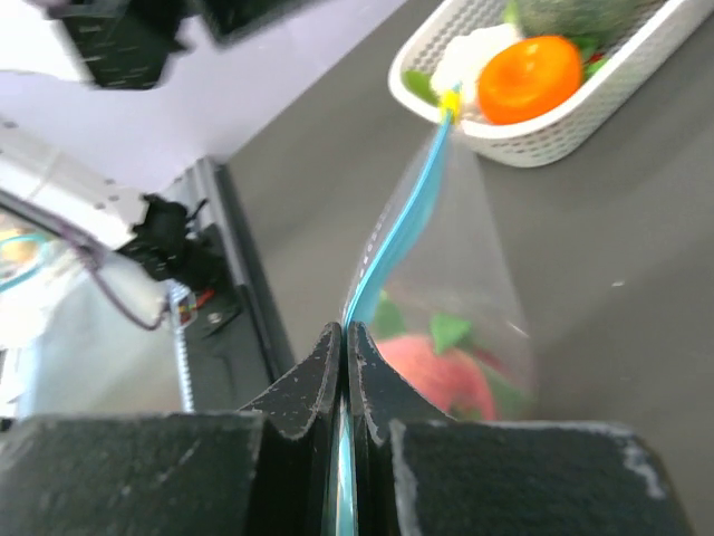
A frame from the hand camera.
1. the point at [88, 309] or the point at [544, 126] nearer to camera
point at [544, 126]
2. How far is the point at [104, 21] away from the point at [10, 190], in centimetres? Leave out the unit.
25.8
3. In this picture, how far from the camera is the point at [152, 213], in centimetres? Leave out the unit.
52.8
